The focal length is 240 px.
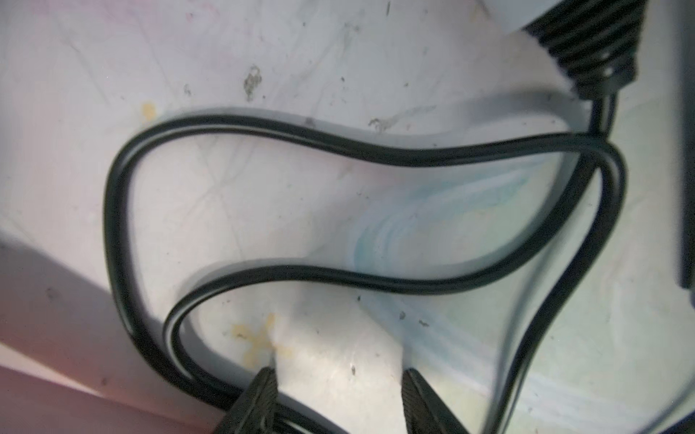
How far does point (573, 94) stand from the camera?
0.256 feet

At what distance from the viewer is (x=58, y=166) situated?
0.078 m

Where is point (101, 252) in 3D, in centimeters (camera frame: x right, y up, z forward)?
(-8.2, -0.6, 8.4)

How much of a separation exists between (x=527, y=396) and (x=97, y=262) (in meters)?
0.174

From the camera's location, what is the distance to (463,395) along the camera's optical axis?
0.102m

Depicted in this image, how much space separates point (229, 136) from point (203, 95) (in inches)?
0.53

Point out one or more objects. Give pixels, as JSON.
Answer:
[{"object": "looped black cord", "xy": [117, 225]}]

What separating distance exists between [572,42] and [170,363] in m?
0.159

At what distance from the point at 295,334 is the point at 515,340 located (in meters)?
0.087

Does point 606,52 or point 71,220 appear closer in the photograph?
point 606,52

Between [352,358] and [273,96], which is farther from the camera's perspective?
[352,358]

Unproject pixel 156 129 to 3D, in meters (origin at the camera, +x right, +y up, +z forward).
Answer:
(-0.057, 0.030, 0.076)

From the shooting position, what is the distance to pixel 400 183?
0.083m

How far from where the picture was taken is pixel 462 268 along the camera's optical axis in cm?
9.0

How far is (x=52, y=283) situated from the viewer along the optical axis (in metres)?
0.086

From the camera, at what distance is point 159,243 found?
0.276ft

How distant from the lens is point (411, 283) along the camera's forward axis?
8.8 cm
